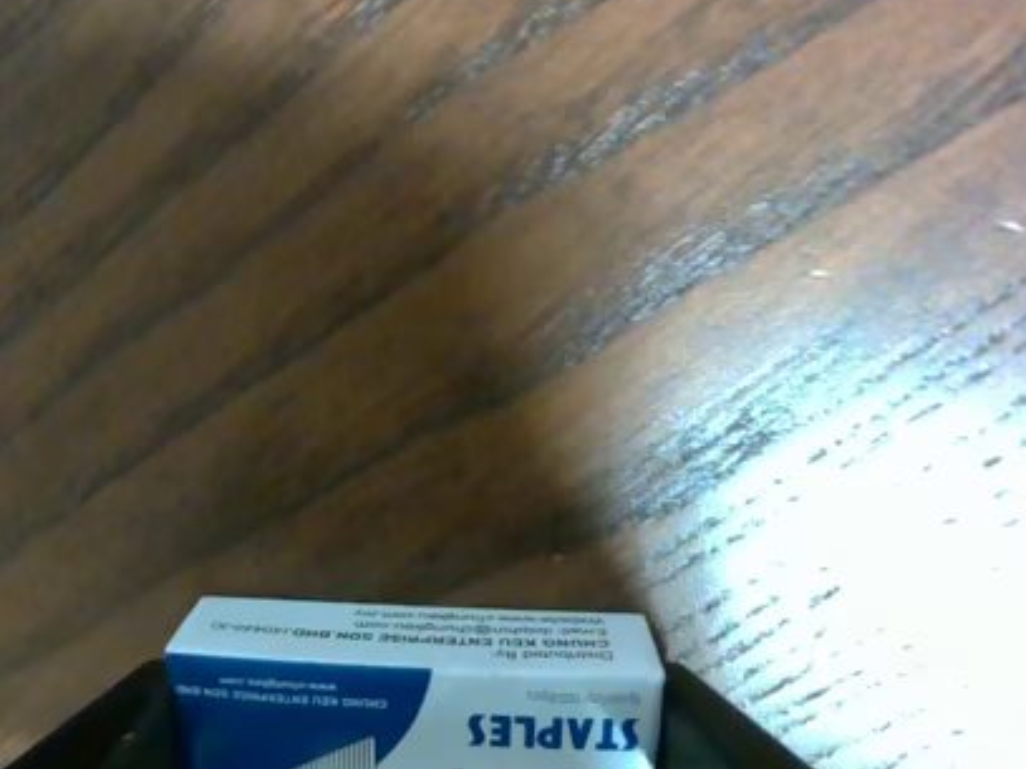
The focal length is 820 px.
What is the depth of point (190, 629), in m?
0.088
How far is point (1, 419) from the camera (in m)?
0.094
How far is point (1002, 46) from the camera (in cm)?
7.4
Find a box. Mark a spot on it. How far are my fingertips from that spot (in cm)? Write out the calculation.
Where the fingertips would meet: at (400, 707), depth ≈ 9.5 cm
Box: at (417, 740), depth ≈ 8.2 cm
Ahead = object depth - fingertip depth = 8.2 - 9.5 = -1.3 cm
Right of the fingertips ≈ 0.2 cm
Down from the fingertips ≈ -0.1 cm
Straight-line distance = √(ahead² + right² + down²) = √((-1.3)² + 0.2² + (-0.1)²) = 1.3 cm
